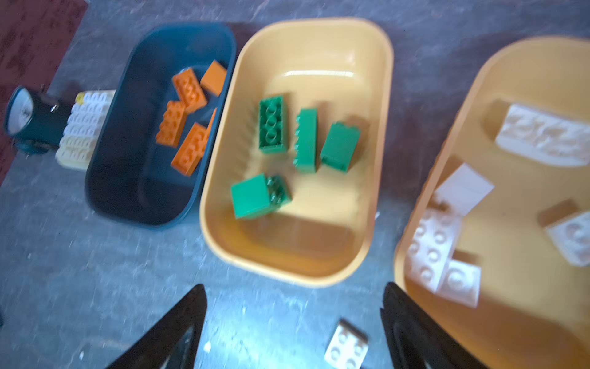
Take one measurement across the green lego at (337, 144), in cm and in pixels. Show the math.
True span ≈ 3.1 cm
Opposite edges: (325, 140), (354, 151)
Span in the image = √((354 - 325)² + (151 - 140)²) = 31 px
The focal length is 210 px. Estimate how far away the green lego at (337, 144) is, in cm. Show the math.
Distance from the camera = focal length · true span / span in the image = 210 · 3.1 / 31 = 21.0 cm
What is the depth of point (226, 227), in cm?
22.6
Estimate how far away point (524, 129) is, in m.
0.193
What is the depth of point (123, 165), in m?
0.286
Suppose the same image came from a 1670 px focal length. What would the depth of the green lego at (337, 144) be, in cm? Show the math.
Distance from the camera = focal length · true span / span in the image = 1670 · 3.1 / 31 = 167.0 cm
